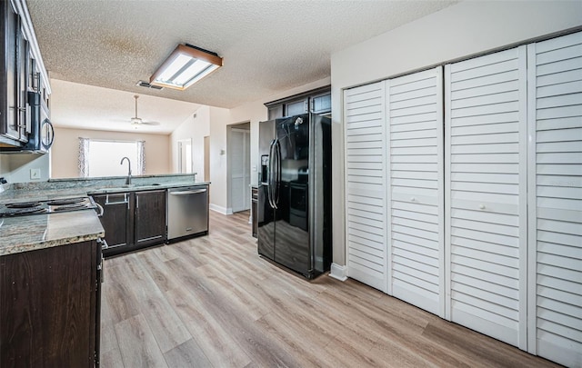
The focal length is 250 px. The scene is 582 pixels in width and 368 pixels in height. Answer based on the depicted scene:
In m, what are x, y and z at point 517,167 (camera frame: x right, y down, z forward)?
(1.52, -0.11, 1.64)

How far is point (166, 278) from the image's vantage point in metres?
2.64

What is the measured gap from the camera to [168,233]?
12.0ft

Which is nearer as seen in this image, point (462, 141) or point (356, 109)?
point (462, 141)

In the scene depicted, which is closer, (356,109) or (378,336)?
(378,336)

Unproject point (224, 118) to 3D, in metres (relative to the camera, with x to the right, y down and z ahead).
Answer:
(-1.59, -1.55, 5.82)

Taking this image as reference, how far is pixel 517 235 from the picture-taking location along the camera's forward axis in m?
1.65

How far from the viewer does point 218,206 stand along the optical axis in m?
6.20

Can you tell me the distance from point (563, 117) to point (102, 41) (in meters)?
3.66

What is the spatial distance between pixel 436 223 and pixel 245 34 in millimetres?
2344

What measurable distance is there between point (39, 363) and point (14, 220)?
0.93 meters

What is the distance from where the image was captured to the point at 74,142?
26.5 ft

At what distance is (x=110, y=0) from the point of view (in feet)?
5.80

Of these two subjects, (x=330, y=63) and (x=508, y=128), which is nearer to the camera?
(x=508, y=128)

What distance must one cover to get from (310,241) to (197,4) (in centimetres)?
229

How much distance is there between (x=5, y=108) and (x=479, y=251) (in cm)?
293

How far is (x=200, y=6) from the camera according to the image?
1842 mm

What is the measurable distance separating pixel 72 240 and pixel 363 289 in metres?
2.32

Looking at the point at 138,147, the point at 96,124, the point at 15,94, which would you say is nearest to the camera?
the point at 15,94

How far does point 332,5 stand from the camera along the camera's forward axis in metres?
1.85

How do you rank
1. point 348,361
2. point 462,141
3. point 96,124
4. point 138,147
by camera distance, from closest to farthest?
point 348,361
point 462,141
point 96,124
point 138,147

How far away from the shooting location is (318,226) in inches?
107

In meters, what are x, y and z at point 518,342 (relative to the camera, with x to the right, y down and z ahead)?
(1.55, 1.07, 1.66)
